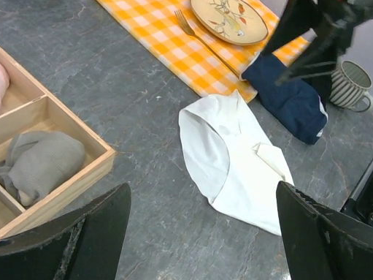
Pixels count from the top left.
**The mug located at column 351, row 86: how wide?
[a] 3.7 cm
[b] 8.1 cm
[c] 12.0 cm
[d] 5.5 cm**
[b] 8.1 cm

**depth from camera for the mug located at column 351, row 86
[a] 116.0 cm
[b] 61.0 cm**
[b] 61.0 cm

